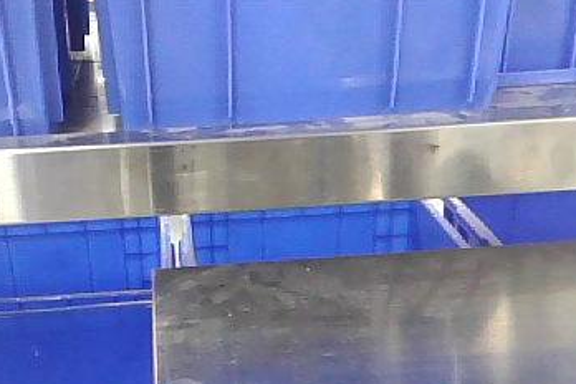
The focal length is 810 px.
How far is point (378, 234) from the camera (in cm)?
152.1
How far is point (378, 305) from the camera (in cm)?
57.2
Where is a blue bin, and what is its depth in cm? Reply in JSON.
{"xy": [229, 25], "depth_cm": 62.9}
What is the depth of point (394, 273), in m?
0.615
